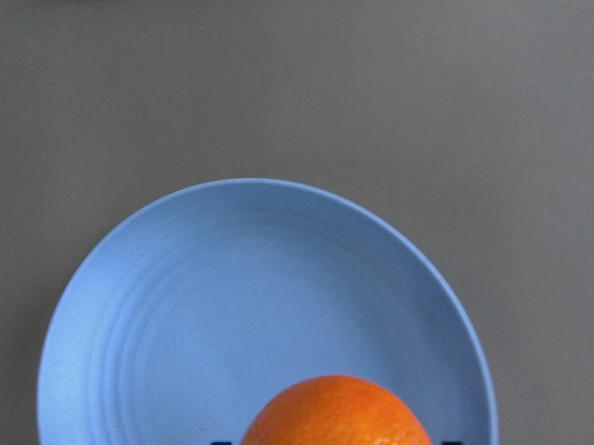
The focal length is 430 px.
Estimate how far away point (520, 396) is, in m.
0.213
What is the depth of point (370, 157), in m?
0.233
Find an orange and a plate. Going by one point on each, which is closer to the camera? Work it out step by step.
Orange: pixel (329, 410), depth ~ 12.6 cm
Plate: pixel (238, 289), depth ~ 23.7 cm
Depths: 12.6 < 23.7
Answer: orange
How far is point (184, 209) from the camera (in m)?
0.225
